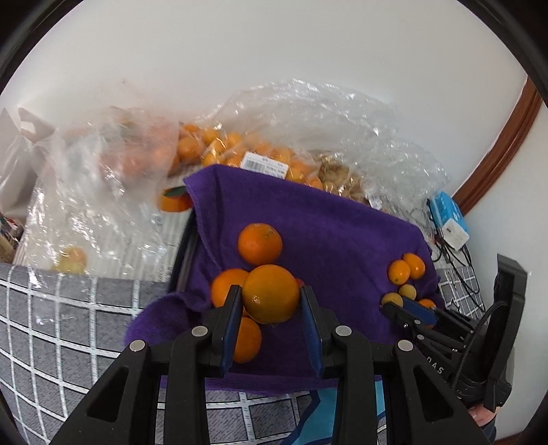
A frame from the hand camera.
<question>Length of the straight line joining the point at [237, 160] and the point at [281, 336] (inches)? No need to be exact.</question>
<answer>8</answer>
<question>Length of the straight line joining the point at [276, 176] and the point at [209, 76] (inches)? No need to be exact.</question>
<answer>7</answer>
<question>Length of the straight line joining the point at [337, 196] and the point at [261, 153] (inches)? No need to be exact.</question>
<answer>4</answer>
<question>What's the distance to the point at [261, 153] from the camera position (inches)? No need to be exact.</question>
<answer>10</answer>
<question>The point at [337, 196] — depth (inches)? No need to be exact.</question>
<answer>10</answer>
